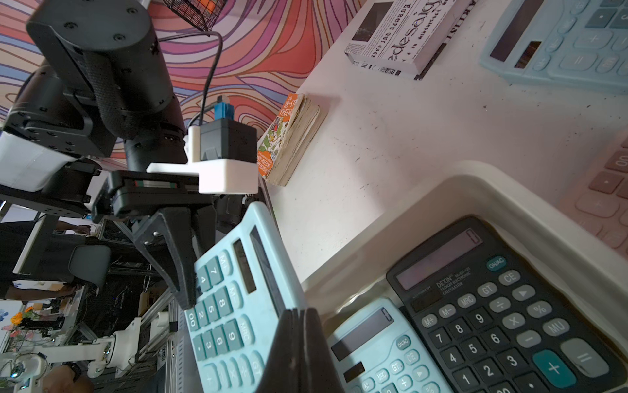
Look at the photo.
[request] Which direction, left or right, aligns the end effector with the black calculator seen at [507, 336]?
[reply] right
[request] You're looking through the wrist camera. How would you move to aim straight at the light blue calculator seen at [382, 361] in mm?
[reply] right: 92 / down: 188
[request] Up or down, and how much, to bring the fingers in line with the black calculator seen at [507, 336] in the wrist camera picture in mm?
[reply] down: 107
[request] How much more forward travel do the fingers need to be level with the black calculator seen at [507, 336] in mm?
[reply] 64
[request] Give the along-axis distance from the fingertip plane to the light blue calculator seen at [382, 361]. Report lengths in mm.
[reply] 88
